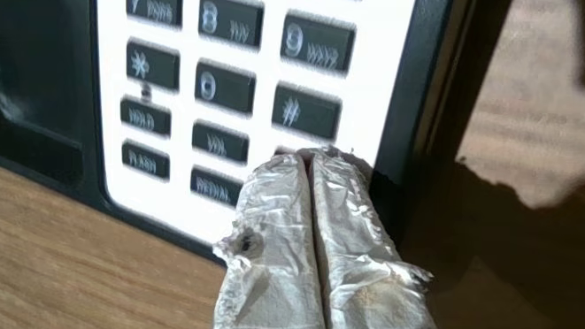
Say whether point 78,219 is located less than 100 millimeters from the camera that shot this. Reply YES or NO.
NO

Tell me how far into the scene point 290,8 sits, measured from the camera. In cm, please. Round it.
It's roughly 11 centimeters from the lens.

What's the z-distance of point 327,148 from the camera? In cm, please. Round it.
Maybe 12 centimeters.

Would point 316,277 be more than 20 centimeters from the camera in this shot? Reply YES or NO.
NO

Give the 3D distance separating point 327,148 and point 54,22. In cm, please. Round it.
About 8 centimeters.

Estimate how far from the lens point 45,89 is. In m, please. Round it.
It's about 0.16 meters away.

